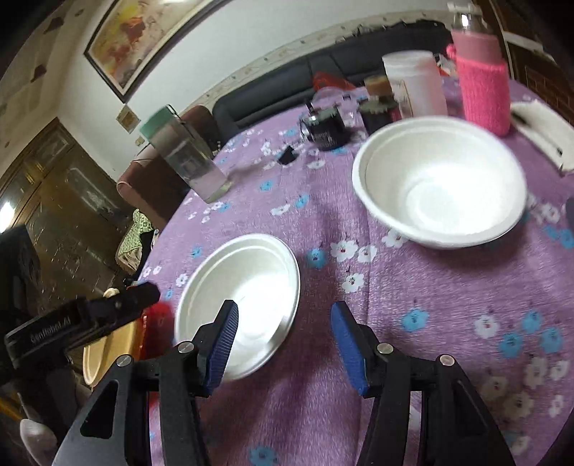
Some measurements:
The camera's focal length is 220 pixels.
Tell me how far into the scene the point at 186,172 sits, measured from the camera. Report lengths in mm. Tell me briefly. Estimated at 353mm.
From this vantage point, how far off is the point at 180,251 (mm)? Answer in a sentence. It's 349mm away.
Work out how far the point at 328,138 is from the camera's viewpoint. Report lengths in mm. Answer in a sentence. The point at 328,138 sits about 291mm away.
